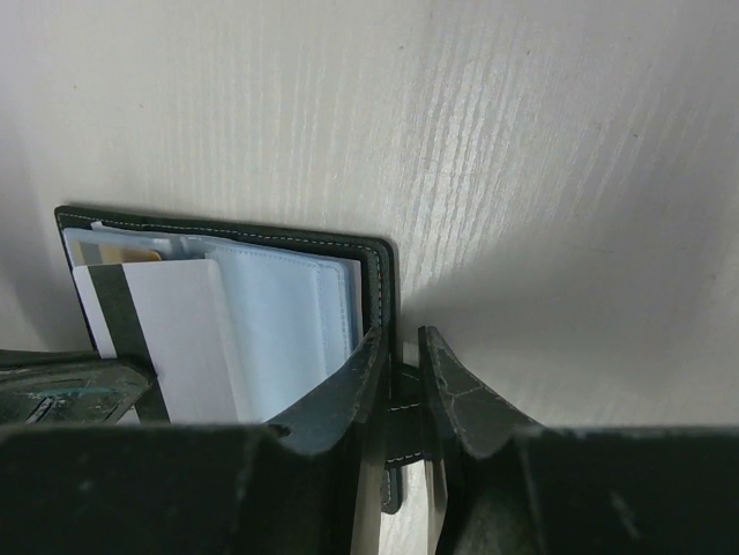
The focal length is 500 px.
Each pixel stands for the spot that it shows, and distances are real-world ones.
Q1. Estimate the distance that separates the spot at 394,445 and the spot at 418,404.
A1. 16 mm.

Q2. State how much farther from the camera the spot at 418,404 is than the spot at 664,295.
(A) 41 mm
(B) 79 mm
A2. (A) 41 mm

Q3. Check which of the spot at 155,73 and the spot at 516,273 is farther from the camera.
(A) the spot at 516,273
(B) the spot at 155,73
A3. (B) the spot at 155,73

Q4. what is distance of the spot at 729,297 to the camera
(A) 107 mm
(B) 191 mm
(C) 342 mm
(D) 614 mm
A4. (A) 107 mm

